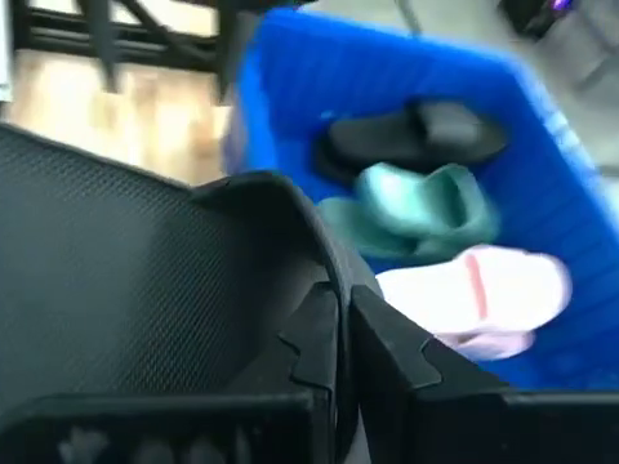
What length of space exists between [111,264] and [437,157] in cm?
55.5

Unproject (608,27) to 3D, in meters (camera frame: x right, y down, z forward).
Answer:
(2.105, -1.442, 2.915)

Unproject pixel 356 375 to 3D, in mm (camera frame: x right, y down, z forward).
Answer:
(10, 31, 90)

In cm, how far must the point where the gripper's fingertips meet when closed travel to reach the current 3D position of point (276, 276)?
3.4

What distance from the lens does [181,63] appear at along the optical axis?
0.675 metres

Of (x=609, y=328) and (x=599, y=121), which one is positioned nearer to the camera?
(x=609, y=328)

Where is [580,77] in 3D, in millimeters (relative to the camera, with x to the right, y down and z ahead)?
(2021, -1148, 3085)

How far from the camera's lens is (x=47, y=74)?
0.593 meters

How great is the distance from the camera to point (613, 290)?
1.579ft

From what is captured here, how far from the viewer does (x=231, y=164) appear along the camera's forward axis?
1.826 feet

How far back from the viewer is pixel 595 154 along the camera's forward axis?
2595 mm

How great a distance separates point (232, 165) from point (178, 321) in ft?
1.466

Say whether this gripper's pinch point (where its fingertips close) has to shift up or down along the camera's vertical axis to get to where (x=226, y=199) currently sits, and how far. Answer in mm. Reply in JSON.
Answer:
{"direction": "up", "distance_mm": 29}

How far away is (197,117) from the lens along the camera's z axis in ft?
2.105

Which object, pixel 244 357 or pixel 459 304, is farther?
pixel 459 304

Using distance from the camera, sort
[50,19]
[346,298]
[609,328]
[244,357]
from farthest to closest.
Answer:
[50,19] > [609,328] > [244,357] > [346,298]

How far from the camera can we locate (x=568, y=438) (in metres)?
0.036

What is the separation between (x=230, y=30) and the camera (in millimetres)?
255

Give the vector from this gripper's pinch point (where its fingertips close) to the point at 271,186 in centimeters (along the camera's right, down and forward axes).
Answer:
(-2.3, -3.2, 1.8)

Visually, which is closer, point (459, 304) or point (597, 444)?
point (597, 444)

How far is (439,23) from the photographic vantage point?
9.509 ft

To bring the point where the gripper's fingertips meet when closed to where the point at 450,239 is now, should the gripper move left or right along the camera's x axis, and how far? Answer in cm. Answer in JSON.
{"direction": "right", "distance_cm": 17.2}

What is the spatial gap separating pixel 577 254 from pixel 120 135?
621 millimetres

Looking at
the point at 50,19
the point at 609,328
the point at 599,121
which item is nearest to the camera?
the point at 609,328

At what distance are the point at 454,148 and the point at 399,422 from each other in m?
0.583

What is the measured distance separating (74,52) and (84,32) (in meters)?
0.036

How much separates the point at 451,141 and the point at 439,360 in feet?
1.865
